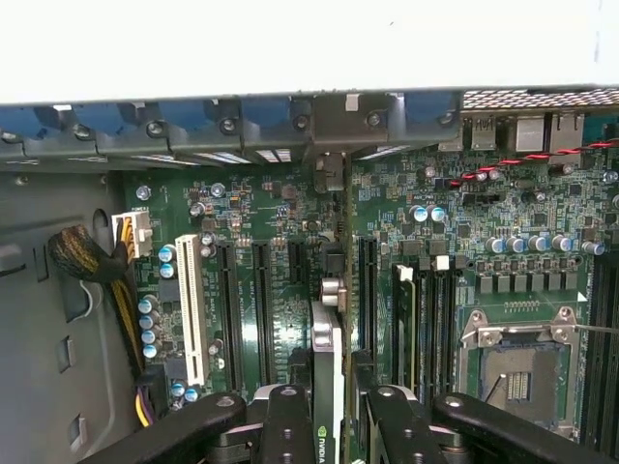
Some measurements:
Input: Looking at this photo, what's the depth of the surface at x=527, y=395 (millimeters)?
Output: Roughly 240 mm
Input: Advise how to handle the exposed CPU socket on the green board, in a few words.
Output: Avoid touching its delicate contacts.
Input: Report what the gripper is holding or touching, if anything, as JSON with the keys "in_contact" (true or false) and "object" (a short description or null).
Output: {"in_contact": true, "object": "NVIDIA-branded card"}
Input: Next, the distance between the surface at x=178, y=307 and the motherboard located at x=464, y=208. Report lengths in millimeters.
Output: Roughly 178 mm
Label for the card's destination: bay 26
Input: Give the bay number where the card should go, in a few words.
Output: Bay 26
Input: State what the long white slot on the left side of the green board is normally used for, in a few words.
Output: Plugging in an expansion card.
